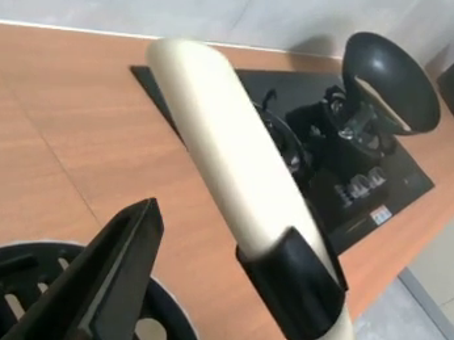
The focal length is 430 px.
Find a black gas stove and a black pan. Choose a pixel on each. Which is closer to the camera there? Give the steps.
Black gas stove: at (360, 177), depth ≈ 86.4 cm
Black pan: at (379, 64), depth ≈ 100.9 cm
Depths: 86.4 < 100.9
Answer: black gas stove
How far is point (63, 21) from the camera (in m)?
0.61
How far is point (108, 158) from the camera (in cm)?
53.4
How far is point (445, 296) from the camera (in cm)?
202.3
